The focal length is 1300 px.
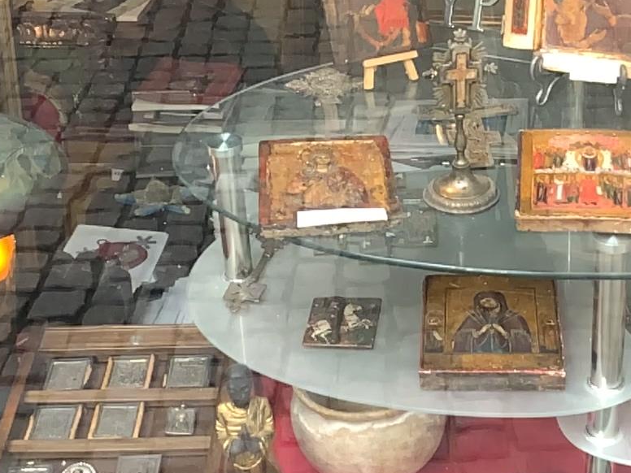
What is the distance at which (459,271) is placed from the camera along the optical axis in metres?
1.22

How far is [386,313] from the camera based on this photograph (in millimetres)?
1412

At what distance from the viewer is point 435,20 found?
3.35 ft

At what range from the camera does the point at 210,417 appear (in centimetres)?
159

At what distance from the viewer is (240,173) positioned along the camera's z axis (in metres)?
1.38

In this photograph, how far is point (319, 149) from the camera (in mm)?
1319

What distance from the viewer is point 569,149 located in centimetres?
127

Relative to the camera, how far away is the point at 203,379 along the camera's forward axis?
164 cm

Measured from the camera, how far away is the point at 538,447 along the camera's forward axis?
1.54 m
